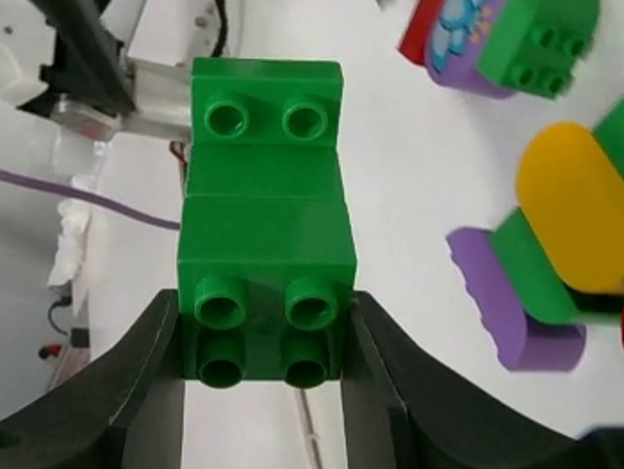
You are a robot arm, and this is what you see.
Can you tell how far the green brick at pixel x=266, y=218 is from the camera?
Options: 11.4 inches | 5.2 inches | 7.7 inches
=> 5.2 inches
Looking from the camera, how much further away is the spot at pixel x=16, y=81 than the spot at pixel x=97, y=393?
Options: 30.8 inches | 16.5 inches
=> 16.5 inches
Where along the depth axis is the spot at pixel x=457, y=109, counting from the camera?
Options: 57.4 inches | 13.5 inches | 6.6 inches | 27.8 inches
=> 13.5 inches
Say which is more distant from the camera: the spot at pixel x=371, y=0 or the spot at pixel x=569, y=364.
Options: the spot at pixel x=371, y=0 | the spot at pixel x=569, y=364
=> the spot at pixel x=371, y=0
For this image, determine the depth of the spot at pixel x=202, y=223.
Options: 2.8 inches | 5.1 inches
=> 5.1 inches
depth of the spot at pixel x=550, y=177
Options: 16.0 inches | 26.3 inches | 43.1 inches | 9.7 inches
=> 9.7 inches
